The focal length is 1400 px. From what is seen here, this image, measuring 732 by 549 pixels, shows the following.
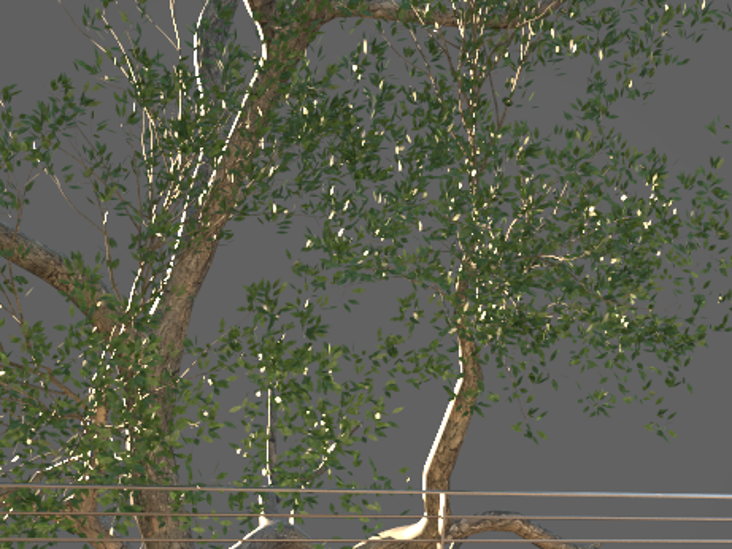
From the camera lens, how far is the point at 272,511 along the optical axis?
1442 centimetres

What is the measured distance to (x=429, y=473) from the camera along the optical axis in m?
10.3

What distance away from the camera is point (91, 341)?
7.22 meters

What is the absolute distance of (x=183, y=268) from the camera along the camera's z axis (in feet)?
42.1

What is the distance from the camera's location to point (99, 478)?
7.31 metres

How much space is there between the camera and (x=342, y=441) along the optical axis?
26.8 ft

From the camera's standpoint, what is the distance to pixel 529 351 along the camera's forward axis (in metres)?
7.08

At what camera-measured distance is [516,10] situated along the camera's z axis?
322 inches

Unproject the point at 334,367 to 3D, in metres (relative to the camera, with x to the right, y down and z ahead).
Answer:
(-0.16, 0.50, 7.69)

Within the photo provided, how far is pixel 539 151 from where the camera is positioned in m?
7.95
